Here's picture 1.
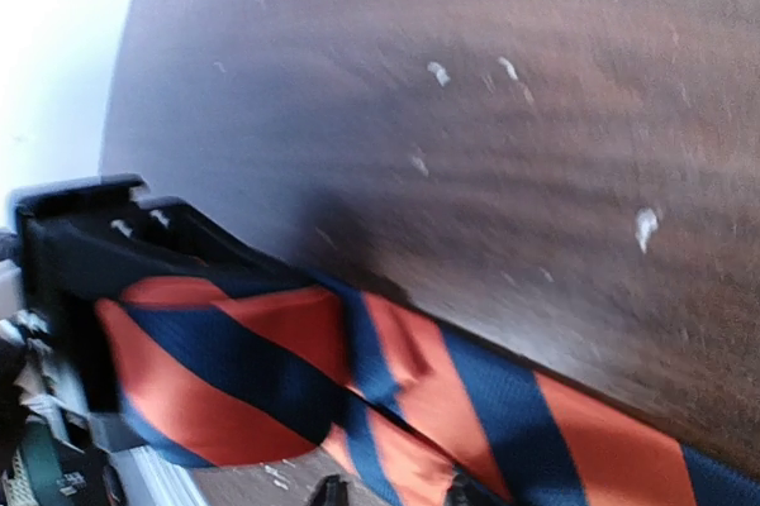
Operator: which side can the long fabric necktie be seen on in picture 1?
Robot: left
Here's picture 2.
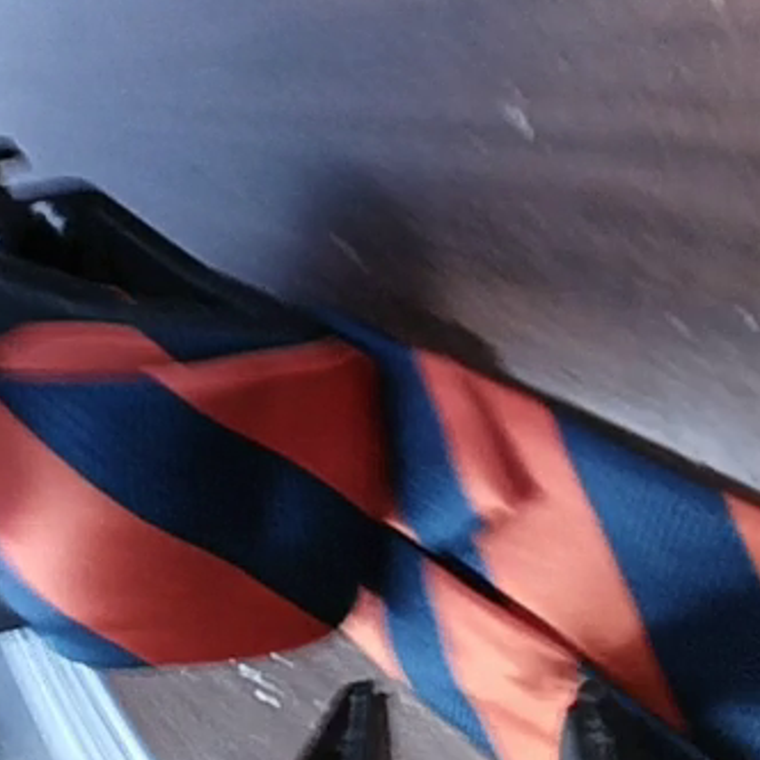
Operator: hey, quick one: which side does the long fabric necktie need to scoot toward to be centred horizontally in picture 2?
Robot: right
